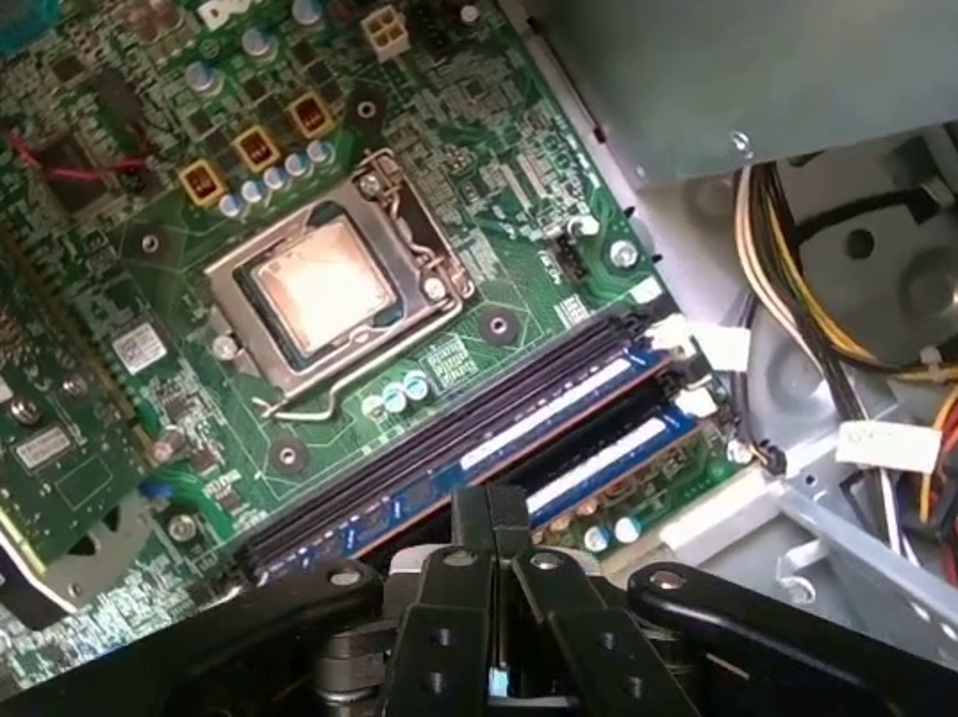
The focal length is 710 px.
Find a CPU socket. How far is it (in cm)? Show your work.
Position in the image: (354, 275)
Opposite edges: (245, 357), (437, 227)
Apparent size = √((437 - 245)² + (357 - 227)²) = 232 px
Actual size ≈ 6.8 cm
Distance = focal length · actual size / apparent size = 710 · 6.8 / 232 = 20.8 cm
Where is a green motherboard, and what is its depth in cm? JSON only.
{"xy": [211, 236], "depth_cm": 20.8}
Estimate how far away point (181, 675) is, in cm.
8.3
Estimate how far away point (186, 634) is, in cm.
9.2
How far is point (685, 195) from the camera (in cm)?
22.2
